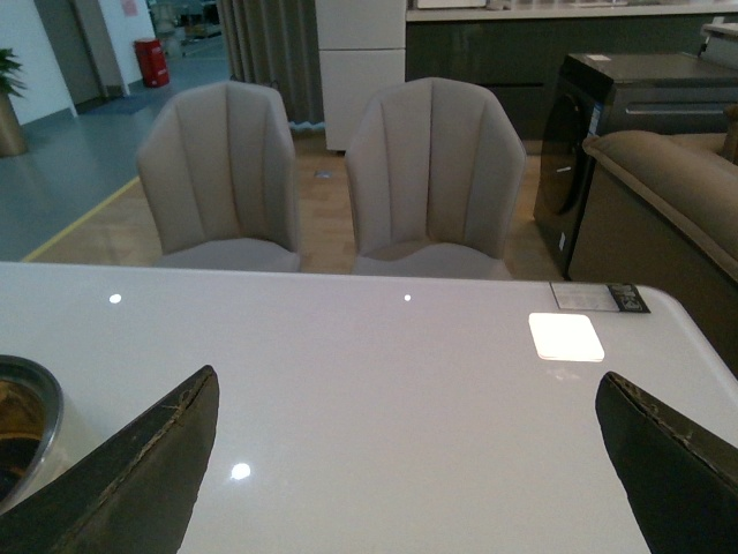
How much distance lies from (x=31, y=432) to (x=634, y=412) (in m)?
0.522

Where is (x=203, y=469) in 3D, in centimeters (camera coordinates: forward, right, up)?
(9.2, -3.3, -3.8)

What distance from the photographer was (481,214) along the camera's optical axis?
1169 mm

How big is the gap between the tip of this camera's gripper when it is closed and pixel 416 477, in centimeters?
41.3

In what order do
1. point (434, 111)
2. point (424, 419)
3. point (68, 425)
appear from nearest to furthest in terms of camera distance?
point (68, 425) < point (424, 419) < point (434, 111)

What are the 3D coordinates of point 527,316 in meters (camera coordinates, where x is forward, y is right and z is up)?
(0.694, 0.239, -0.052)

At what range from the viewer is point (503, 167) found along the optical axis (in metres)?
1.090

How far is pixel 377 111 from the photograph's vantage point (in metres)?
1.101

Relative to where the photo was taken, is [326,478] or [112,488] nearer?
[112,488]

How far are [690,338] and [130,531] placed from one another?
76.1cm

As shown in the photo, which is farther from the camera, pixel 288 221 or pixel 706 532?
pixel 288 221

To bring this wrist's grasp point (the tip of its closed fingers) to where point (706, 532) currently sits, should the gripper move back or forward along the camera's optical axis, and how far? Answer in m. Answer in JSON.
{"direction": "back", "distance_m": 0.028}

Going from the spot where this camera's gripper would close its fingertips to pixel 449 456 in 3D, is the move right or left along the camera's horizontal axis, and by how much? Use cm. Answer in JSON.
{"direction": "right", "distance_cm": 7.8}

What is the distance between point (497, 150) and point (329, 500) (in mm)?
896

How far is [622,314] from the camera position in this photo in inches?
27.27

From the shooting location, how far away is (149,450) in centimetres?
7.3

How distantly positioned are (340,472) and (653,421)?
17.13 inches

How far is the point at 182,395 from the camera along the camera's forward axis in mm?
87

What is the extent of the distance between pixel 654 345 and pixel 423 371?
1.082ft

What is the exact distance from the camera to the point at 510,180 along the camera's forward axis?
109.0 centimetres

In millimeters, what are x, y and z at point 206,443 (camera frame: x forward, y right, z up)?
(93, -33, -33)

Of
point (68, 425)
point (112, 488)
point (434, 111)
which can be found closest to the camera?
point (112, 488)

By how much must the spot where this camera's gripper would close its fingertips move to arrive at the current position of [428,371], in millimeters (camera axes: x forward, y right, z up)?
(502, 70, -94)

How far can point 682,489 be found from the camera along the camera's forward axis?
7.6 cm

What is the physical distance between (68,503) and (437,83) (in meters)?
1.174

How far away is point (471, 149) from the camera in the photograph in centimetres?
112.4

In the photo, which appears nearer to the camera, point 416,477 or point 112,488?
point 112,488
